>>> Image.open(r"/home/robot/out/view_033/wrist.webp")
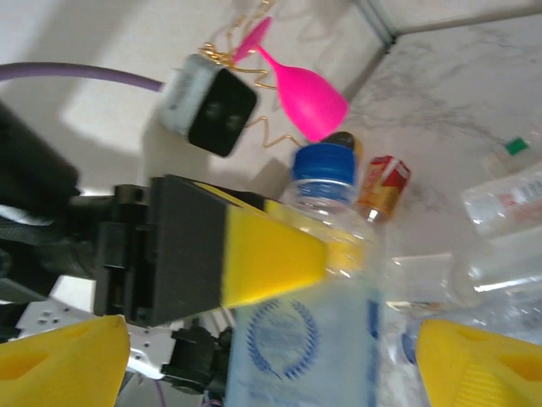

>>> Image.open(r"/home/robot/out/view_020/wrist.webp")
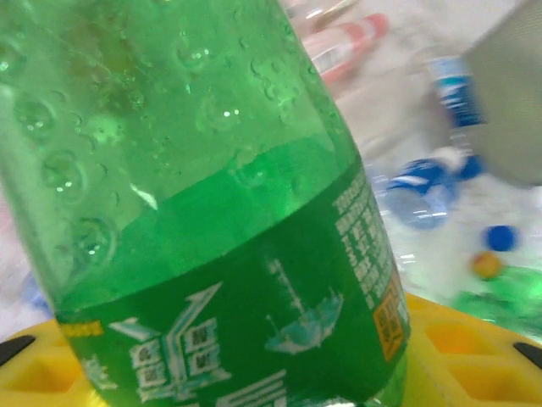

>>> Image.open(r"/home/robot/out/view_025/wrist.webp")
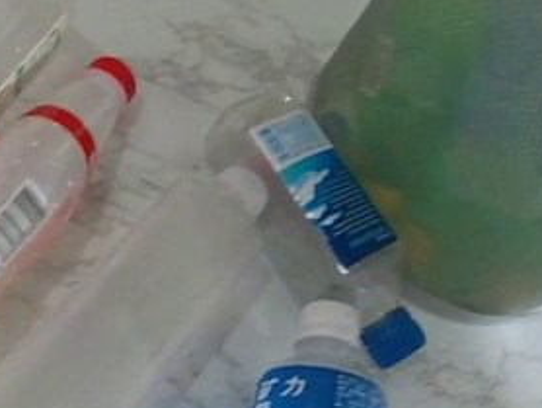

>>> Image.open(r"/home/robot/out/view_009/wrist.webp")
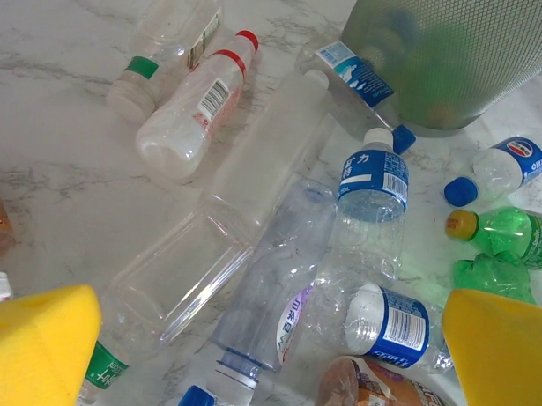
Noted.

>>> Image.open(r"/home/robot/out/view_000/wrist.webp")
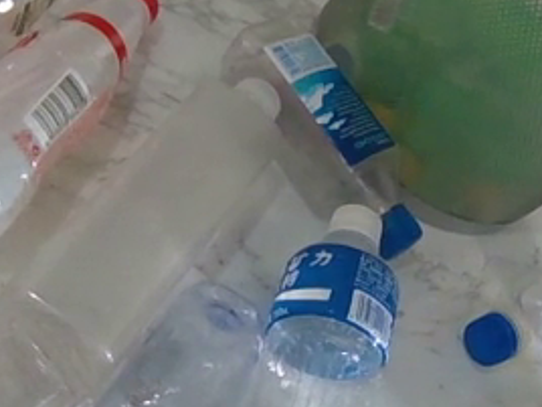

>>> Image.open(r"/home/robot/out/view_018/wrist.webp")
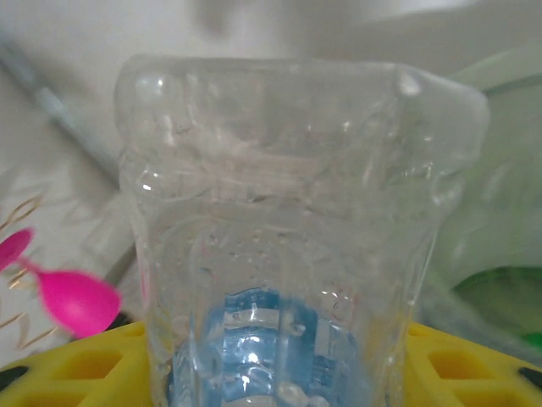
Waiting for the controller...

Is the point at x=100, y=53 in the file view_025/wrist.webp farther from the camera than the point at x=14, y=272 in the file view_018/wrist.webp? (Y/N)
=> N
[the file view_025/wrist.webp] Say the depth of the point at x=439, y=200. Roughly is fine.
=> ~398 millimeters
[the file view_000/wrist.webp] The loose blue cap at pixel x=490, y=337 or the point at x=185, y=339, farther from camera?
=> the loose blue cap at pixel x=490, y=337
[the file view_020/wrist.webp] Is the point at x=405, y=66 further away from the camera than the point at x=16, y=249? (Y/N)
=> Y
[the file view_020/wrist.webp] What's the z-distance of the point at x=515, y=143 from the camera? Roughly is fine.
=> ~373 millimeters
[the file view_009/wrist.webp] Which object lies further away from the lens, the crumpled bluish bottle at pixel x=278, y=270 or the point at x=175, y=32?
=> the point at x=175, y=32
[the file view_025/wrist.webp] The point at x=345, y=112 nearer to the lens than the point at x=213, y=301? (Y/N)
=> N
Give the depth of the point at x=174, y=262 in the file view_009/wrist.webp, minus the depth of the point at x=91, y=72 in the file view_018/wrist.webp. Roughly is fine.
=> -374 millimeters
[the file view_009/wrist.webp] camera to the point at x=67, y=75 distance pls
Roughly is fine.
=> ~336 millimeters
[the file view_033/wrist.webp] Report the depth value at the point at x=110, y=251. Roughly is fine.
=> ~140 millimeters
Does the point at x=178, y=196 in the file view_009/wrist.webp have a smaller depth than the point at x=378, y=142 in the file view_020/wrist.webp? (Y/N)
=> Y
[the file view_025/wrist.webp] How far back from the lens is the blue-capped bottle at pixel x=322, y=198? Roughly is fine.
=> ~403 millimeters
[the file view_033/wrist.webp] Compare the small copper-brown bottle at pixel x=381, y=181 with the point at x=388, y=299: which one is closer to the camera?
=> the point at x=388, y=299
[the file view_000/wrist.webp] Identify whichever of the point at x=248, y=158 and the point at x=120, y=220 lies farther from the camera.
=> the point at x=248, y=158
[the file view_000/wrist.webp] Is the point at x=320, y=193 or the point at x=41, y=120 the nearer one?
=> the point at x=41, y=120
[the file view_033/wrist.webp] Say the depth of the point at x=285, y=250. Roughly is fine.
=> ~117 millimeters
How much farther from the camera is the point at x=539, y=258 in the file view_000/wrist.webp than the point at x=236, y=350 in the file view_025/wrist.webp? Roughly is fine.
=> 173 millimeters
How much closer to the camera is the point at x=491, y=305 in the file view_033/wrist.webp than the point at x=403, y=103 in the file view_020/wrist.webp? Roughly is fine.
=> 90 millimeters
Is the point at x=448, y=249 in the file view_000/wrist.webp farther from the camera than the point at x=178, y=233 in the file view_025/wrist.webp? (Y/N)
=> Y
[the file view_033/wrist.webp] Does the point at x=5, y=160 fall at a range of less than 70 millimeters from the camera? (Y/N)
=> N
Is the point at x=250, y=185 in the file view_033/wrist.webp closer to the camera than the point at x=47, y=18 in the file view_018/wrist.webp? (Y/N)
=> N
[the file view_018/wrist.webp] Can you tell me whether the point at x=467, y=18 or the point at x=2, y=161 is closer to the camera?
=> the point at x=467, y=18
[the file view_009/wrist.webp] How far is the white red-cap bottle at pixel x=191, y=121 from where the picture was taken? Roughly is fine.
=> ~282 millimeters
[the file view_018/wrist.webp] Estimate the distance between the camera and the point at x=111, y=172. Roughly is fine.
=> ~827 millimeters
